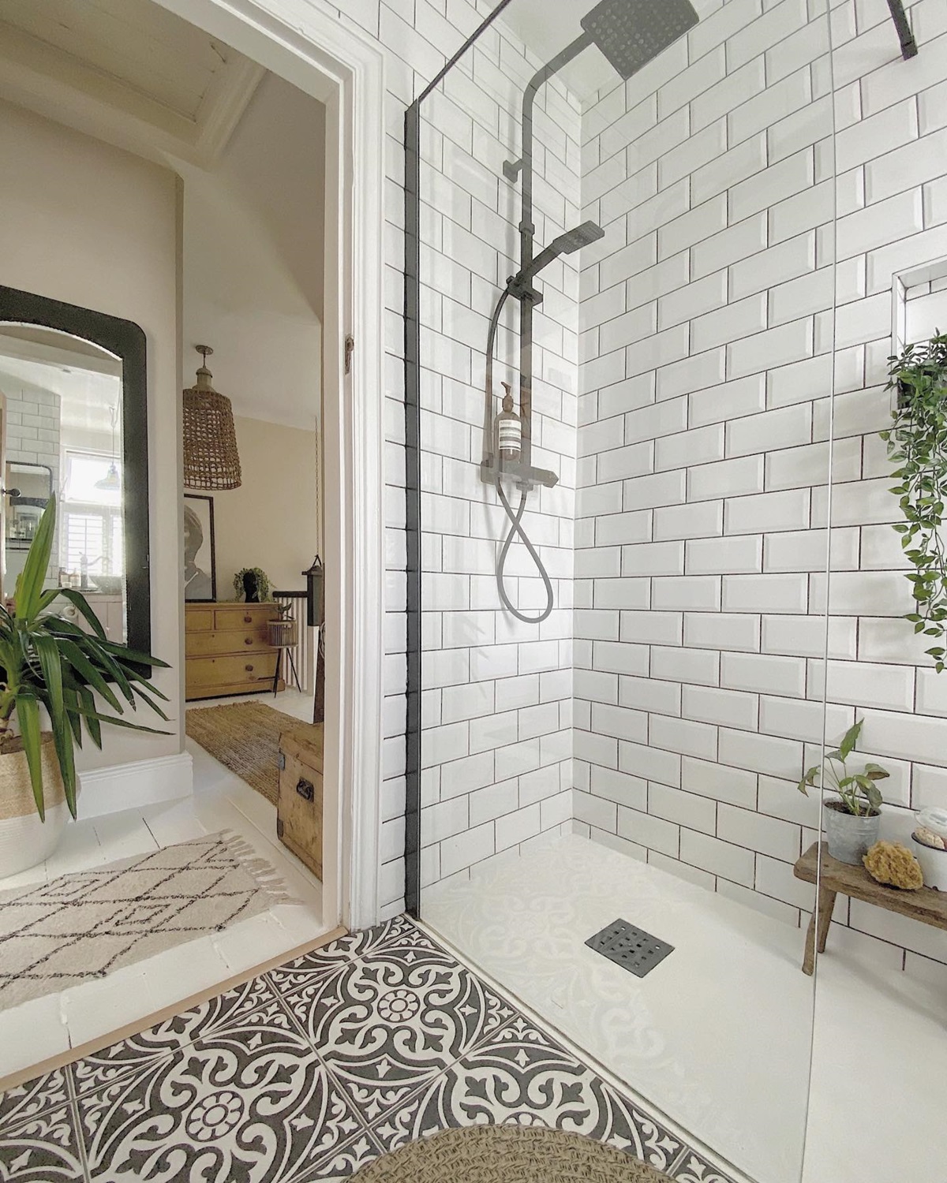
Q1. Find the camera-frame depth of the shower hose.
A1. 1.69m

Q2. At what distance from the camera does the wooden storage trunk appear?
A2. 1.93m

